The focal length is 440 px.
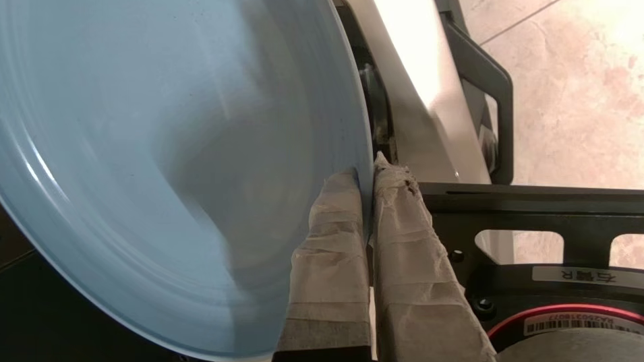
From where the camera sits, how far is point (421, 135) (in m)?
0.522

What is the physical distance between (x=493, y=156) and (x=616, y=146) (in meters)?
0.292

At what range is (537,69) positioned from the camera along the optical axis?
2.214 feet

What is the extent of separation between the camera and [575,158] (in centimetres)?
70.6

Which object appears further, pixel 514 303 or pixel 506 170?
pixel 506 170

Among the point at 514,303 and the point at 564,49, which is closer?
the point at 514,303

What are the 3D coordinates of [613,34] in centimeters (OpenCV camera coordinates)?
(41.9, -21.0, 61.8)

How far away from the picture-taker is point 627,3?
59.6cm

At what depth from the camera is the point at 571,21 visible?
63.2 centimetres

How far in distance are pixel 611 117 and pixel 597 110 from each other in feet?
0.079

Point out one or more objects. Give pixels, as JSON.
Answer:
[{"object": "plate", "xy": [133, 139]}]

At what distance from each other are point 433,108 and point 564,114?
313 millimetres

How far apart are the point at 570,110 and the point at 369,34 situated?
389 mm

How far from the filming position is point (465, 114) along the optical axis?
51.5 centimetres

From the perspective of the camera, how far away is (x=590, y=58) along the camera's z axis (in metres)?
0.641

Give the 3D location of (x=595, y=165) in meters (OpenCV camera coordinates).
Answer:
(0.449, -0.025, 0.696)

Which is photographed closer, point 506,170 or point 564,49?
point 506,170

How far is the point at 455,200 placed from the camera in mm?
187
